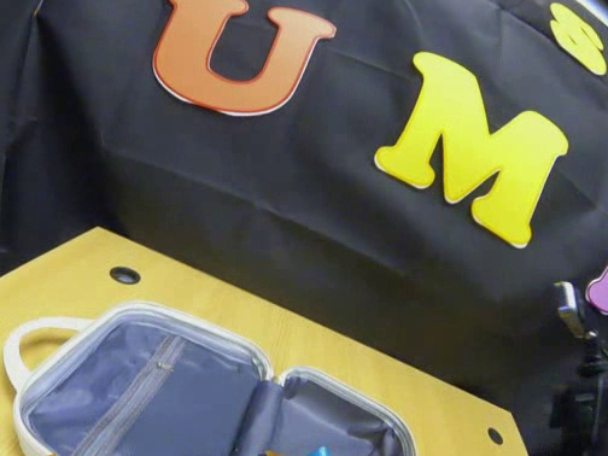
pixel (142, 349) → the suitcase at (126, 407) length ... 8.6 cm
camera range to the suitcase at (126, 407) ... 25.9 cm
front-most of pixel (5, 335), pixel (105, 165) ... pixel (5, 335)
3D dist pixel (5, 335) to pixel (105, 165) ... 42.1 cm
